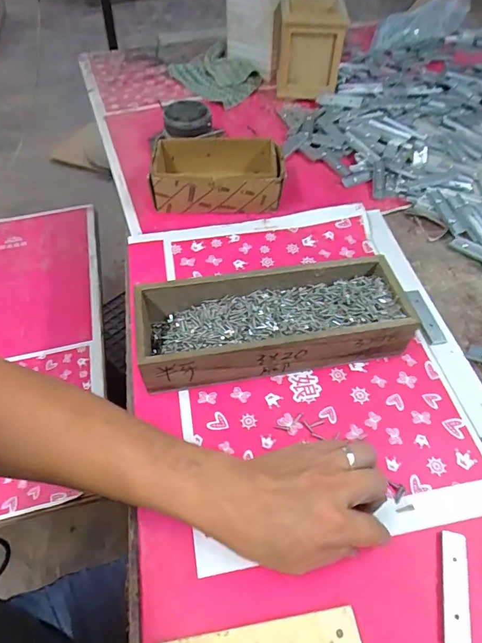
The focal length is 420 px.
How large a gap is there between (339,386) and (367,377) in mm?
34

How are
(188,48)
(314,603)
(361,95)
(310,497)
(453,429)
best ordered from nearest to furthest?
(310,497)
(314,603)
(453,429)
(361,95)
(188,48)

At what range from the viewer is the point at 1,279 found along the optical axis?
96.4 centimetres

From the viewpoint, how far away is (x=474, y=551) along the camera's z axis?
34.4 cm

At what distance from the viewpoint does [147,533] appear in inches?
13.93

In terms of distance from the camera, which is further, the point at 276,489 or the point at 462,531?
the point at 462,531

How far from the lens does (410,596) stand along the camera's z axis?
0.322m

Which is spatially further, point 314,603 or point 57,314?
point 57,314

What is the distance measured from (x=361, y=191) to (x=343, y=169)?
5.4 centimetres

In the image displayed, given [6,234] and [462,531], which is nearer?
[462,531]

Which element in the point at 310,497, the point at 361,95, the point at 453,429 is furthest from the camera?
the point at 361,95

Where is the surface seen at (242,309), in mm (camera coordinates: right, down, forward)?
(1, -13, 463)

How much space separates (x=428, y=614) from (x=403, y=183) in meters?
0.563

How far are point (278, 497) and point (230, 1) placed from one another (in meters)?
0.873

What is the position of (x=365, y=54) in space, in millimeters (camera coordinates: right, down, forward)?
(286, -612, 961)

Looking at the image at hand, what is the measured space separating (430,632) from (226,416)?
23.7cm

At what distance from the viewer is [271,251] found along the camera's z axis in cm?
56.7

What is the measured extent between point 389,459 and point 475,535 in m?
0.089

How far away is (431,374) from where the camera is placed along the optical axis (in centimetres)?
45.2

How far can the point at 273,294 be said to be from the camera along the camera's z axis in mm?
470

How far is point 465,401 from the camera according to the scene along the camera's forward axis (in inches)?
16.90

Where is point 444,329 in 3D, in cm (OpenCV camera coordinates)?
(24.0, 1.0, 49.0)

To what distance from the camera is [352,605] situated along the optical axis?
1.044 ft
